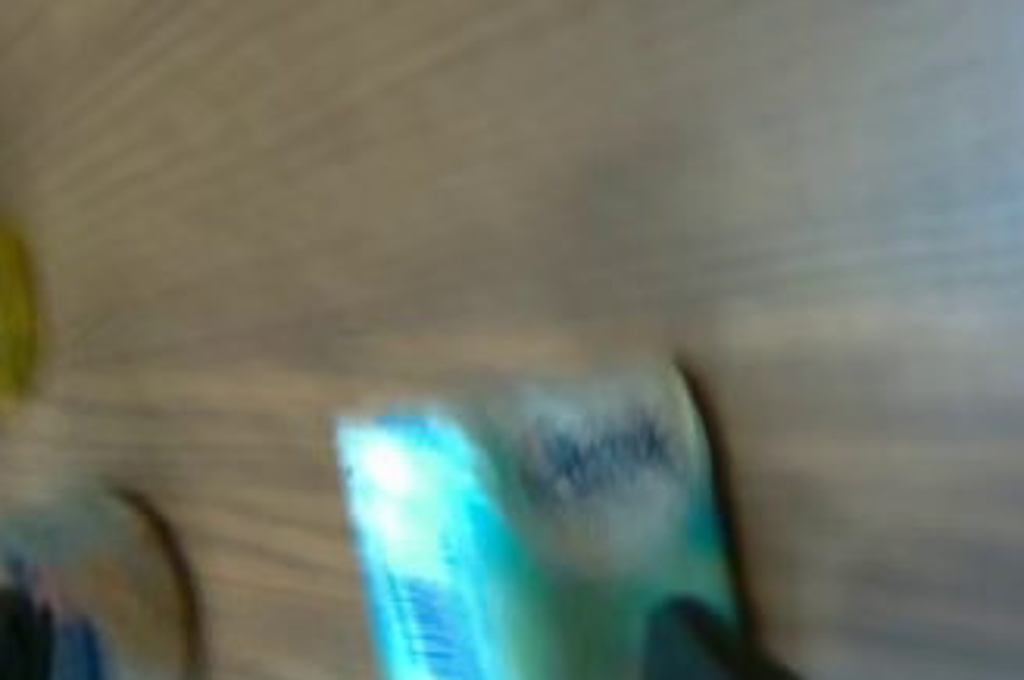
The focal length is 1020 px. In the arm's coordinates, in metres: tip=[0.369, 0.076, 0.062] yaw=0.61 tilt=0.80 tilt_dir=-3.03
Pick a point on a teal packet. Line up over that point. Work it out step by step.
Teal packet: pixel (529, 491)
Going straight down, the gripper lands at: (544, 565)
Offset right in the picture ≈ -0.002 m
Offset up in the picture ≈ 0.008 m
Picture right, in the arm's axes = (cos(yaw), sin(yaw)) = (cos(0.61), sin(0.61)) = (0.820, 0.573)
Picture up, in the arm's axes = (-sin(yaw), cos(yaw)) = (-0.573, 0.820)
Move = offset right × picture right + offset up × picture up = -0.002 × (0.820, 0.573) + 0.008 × (-0.573, 0.820) = (-0.006, 0.005) m
New position = tip + move = (0.369, 0.076) + (-0.006, 0.005) = (0.363, 0.081) m
Length of the move = √((-0.006)² + 0.005²) = 0.008 m
Lined up to begin with (within 0.02 m)? 0.008 < 0.02, so yes
